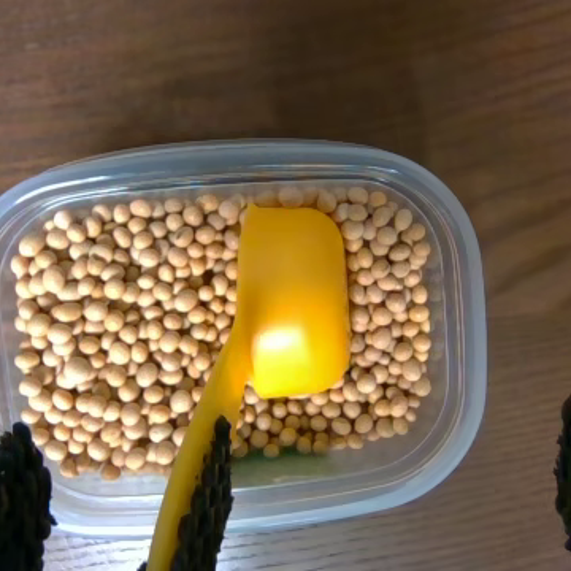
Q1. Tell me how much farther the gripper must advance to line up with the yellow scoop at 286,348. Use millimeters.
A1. 57

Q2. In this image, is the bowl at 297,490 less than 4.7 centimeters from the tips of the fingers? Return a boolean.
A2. False

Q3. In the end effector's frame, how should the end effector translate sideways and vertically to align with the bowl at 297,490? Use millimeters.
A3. right 3; down 59

